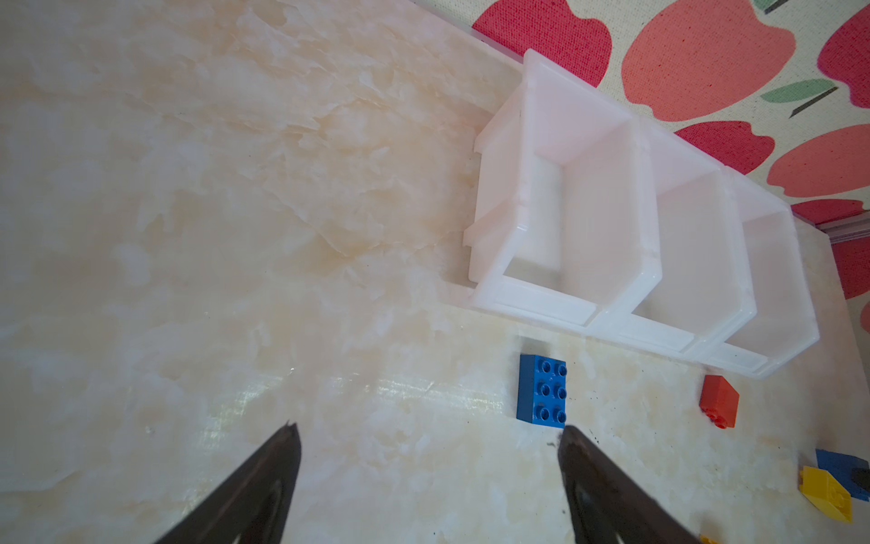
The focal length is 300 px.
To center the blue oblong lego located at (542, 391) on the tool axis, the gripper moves 9 cm to the right and 10 cm down.
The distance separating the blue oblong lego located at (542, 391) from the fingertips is 17 cm.
